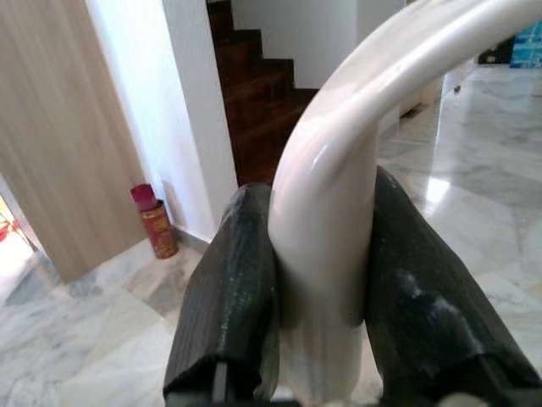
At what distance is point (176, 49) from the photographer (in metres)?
0.913

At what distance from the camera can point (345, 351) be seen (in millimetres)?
81

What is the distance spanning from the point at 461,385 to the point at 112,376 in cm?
106.4

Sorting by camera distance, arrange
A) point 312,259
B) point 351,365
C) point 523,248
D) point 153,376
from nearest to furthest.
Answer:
point 312,259
point 351,365
point 153,376
point 523,248

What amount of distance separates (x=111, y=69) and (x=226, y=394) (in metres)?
1.298

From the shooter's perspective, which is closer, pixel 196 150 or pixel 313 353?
pixel 313 353

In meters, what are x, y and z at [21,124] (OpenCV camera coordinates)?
(-0.757, -0.221, 1.040)

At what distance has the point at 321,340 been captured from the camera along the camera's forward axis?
0.249 feet

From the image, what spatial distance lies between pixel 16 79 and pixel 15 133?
157 millimetres

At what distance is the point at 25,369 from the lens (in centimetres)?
97.7

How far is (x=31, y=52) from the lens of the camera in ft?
3.337

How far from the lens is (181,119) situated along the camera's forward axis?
1008 mm

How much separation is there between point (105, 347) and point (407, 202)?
1.151m

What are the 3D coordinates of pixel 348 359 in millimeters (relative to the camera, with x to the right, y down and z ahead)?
(19, 40, 83)

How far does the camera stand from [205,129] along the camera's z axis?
1041 mm

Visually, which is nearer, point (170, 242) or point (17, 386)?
point (17, 386)

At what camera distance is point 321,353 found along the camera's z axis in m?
0.079

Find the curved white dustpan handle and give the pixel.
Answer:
(339, 195)
